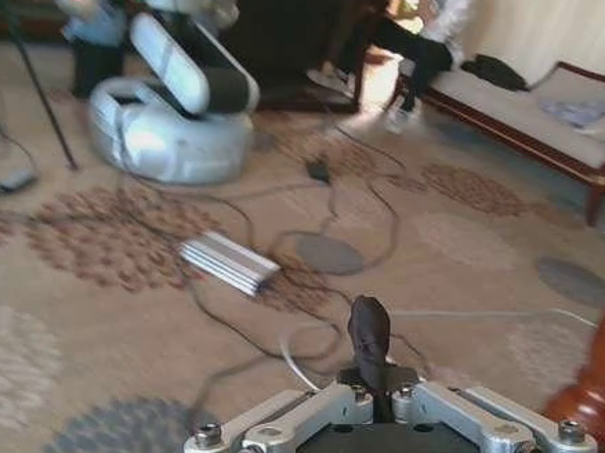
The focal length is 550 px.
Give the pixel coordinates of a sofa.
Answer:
(547, 107)

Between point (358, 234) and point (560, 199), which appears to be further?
point (560, 199)

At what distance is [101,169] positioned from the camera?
1980 millimetres

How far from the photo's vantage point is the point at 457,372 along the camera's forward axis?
4.755ft

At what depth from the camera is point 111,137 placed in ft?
6.352

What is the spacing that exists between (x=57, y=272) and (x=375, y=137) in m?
2.126

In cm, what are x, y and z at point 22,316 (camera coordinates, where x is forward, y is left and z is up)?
(126.3, 62.9, -20.6)

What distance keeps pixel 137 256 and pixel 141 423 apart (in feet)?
1.960

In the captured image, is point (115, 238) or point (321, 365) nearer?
point (321, 365)

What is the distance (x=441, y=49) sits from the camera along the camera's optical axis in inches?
125.80

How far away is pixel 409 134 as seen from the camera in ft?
11.174

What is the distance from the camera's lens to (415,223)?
2260mm

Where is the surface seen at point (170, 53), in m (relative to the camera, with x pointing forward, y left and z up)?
(1.879, 0.437, 0.578)

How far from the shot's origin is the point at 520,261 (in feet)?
7.149

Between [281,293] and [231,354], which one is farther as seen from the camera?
[281,293]

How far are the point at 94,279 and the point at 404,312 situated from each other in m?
0.879

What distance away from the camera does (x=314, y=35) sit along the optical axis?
10.674 feet

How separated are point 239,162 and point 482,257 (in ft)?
3.366
